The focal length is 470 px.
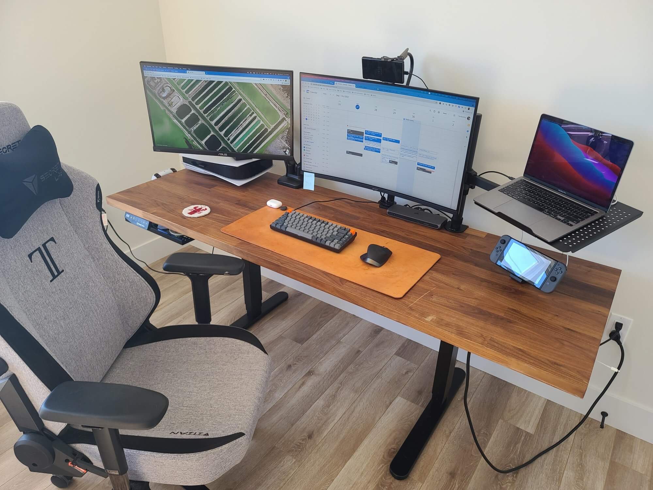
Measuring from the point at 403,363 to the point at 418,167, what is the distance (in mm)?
946

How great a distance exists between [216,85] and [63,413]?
136cm

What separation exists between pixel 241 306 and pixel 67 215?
1.31 meters

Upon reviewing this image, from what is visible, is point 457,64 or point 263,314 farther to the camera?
point 263,314

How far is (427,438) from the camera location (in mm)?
1771

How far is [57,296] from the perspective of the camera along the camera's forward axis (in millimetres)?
1221

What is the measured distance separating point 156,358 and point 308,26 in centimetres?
146

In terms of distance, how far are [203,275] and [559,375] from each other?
1.01m

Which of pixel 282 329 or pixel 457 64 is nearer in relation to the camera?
pixel 457 64

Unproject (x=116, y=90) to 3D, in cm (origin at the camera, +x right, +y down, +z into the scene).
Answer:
(-109, -80, 246)

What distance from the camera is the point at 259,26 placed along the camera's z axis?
7.07 ft

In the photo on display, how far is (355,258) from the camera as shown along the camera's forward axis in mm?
1513

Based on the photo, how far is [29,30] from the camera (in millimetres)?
2061

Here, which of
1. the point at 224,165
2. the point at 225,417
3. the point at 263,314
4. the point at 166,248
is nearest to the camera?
the point at 225,417

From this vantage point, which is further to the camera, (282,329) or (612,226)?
(282,329)

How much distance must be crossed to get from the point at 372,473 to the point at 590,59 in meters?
1.54

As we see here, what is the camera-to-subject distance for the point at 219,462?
1110 mm

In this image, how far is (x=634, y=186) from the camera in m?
1.50

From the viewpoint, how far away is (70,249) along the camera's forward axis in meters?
1.28

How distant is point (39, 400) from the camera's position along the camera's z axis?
1.09m

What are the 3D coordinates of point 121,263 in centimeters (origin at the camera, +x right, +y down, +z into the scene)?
(-61, 6, 140)

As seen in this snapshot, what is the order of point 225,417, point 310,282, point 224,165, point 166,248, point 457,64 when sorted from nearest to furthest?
point 225,417, point 310,282, point 457,64, point 224,165, point 166,248

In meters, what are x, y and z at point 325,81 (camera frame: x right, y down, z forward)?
(0.00, -0.60, 1.74)
